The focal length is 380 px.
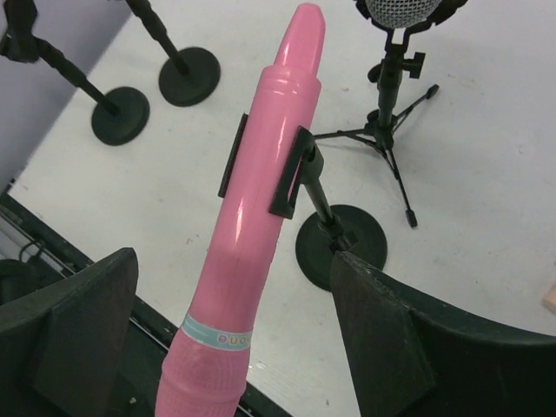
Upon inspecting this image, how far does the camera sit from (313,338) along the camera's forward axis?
481mm

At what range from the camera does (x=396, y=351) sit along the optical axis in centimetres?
9.0

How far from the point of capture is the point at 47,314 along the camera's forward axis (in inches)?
2.99

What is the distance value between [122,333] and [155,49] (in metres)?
0.658

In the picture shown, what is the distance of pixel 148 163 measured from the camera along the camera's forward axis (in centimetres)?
60.1

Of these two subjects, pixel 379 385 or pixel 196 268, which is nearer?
pixel 379 385

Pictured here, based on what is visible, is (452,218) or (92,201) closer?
(452,218)

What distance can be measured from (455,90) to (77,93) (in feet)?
2.096

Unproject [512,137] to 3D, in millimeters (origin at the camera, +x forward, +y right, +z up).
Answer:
(504, 296, 90)

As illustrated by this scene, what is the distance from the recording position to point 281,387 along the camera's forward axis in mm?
472

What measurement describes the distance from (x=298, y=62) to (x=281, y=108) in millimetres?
24

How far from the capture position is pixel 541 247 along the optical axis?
1.522ft

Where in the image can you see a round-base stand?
[341, 248]

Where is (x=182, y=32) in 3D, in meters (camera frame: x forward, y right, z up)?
(0.664, -0.174, 0.318)

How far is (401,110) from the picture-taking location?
0.542 metres

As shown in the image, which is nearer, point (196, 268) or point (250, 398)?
point (250, 398)

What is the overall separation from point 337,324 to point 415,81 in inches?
13.92

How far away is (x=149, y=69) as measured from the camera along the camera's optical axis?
656 mm
